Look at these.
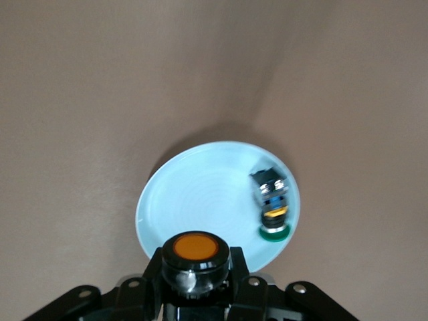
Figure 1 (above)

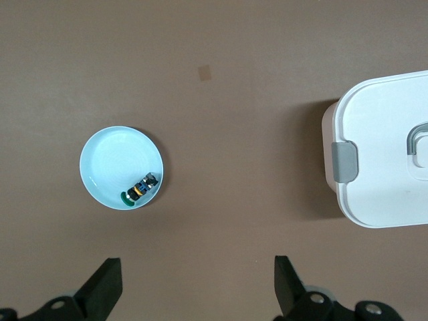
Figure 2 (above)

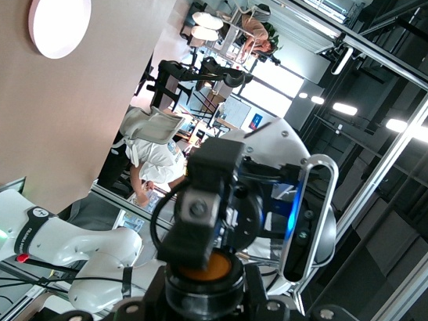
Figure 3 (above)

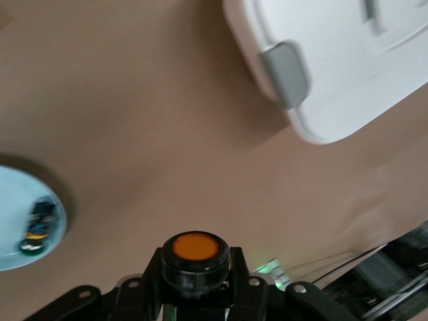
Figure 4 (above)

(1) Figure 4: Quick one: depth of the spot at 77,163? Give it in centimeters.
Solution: 38.0 cm
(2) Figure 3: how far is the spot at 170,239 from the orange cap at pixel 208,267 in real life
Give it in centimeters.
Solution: 2.0 cm
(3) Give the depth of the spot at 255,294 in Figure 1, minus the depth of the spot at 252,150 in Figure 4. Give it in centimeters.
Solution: -35.6 cm
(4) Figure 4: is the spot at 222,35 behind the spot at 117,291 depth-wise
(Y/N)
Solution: Y
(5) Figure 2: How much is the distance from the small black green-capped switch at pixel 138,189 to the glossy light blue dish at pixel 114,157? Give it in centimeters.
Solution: 9.8 cm
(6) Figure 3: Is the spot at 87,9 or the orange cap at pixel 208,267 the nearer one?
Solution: The orange cap at pixel 208,267
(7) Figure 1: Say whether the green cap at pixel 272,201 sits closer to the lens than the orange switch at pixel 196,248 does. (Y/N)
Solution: N
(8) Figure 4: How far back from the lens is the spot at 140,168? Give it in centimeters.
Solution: 41.4 cm
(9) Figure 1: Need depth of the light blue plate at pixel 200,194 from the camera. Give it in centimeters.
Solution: 29.3 cm
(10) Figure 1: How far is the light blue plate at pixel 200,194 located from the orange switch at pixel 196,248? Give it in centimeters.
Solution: 16.3 cm
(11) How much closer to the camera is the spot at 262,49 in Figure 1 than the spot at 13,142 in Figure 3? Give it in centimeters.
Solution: 53.9 cm
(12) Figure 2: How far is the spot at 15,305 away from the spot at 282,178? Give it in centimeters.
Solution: 72.4 cm
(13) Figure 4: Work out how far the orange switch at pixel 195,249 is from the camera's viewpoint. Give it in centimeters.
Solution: 12.8 cm
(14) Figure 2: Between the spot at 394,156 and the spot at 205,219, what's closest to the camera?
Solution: The spot at 394,156
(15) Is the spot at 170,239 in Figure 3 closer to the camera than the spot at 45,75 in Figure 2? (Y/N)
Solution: Y
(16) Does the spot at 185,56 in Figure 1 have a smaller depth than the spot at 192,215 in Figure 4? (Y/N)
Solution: Y
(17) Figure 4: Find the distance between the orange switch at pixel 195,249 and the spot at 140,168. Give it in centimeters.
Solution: 30.9 cm
